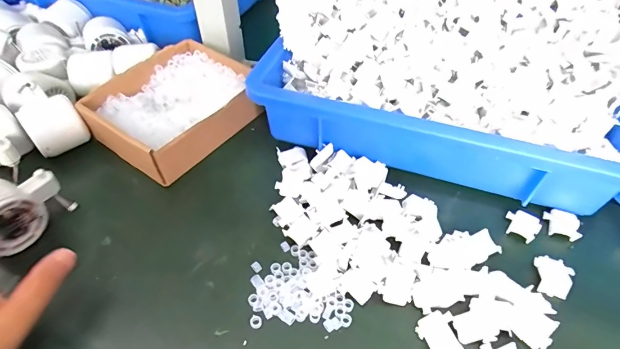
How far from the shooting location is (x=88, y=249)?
34.7cm

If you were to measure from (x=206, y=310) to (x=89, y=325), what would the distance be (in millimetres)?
94

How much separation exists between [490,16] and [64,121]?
46.7 centimetres

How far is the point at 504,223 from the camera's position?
1.195ft

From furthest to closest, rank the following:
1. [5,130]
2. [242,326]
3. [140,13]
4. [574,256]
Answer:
[140,13] → [5,130] → [574,256] → [242,326]

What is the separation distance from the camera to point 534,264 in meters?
0.333

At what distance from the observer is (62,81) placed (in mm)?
461

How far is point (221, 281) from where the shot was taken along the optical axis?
1.077 feet

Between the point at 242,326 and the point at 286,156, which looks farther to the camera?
the point at 286,156

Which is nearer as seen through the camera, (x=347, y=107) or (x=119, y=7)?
(x=347, y=107)

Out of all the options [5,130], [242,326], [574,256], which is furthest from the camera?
[5,130]

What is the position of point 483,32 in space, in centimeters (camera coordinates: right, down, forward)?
(18.7, -15.4, 41.0)

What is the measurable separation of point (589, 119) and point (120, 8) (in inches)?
23.94

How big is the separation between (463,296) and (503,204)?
11.6 centimetres

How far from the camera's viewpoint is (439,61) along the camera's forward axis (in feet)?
1.361

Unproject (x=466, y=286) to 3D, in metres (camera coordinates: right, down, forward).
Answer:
(0.132, 0.095, 0.320)

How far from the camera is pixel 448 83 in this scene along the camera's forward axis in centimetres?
41.3

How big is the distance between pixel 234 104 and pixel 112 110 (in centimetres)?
13.7

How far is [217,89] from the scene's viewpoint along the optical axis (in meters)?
0.474

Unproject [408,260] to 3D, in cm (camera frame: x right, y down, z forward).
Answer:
(8.7, 7.6, 33.4)

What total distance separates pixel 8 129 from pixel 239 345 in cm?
32.7

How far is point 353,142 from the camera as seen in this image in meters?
0.392

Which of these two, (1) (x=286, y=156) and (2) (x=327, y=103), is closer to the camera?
(2) (x=327, y=103)
